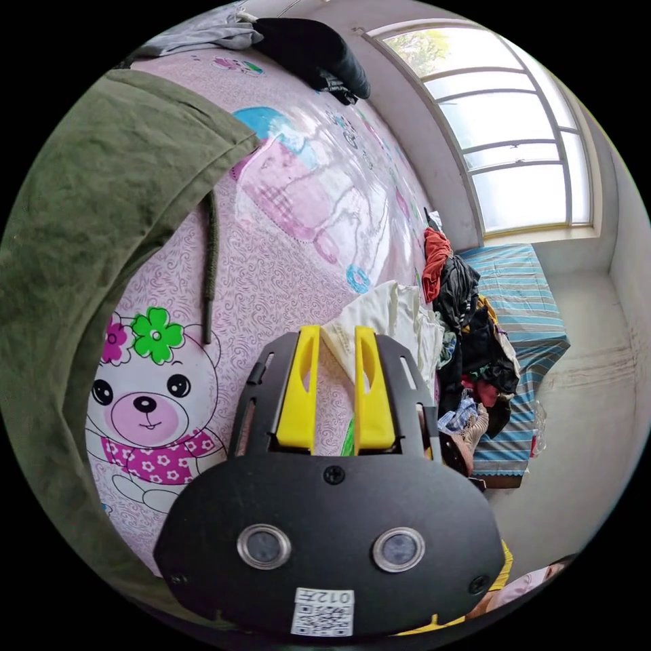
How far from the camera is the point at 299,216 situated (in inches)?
11.04

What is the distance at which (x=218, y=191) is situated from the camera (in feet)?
0.592

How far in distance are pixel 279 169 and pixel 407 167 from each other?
6.761ft

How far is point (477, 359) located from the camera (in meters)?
1.247

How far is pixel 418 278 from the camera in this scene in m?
0.822

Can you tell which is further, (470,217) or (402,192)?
(470,217)

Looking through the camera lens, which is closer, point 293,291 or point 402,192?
point 293,291

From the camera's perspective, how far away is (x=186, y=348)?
6.06 inches

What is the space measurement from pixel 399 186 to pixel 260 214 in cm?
105.6

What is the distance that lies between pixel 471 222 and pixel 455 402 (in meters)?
2.750

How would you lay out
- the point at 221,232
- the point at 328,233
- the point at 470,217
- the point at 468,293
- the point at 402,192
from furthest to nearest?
the point at 470,217
the point at 468,293
the point at 402,192
the point at 328,233
the point at 221,232

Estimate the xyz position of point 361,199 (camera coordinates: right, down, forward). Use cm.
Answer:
(10.0, -37.2, 46.5)

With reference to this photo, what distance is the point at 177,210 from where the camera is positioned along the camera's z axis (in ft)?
0.354

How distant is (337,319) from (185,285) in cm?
21.5

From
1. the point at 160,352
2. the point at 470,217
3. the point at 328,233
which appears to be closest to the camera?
the point at 160,352

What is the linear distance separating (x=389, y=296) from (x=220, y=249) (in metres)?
0.368

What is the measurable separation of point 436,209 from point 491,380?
2.406 meters

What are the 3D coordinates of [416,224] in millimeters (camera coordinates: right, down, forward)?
(584, -688, 1047)

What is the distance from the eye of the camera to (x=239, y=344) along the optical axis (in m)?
0.195

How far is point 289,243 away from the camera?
0.857 ft

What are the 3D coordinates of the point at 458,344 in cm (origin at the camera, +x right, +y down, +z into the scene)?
(80.1, 8.3, 99.7)

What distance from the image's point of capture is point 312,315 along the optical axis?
279 mm

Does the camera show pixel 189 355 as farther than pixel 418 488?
Yes
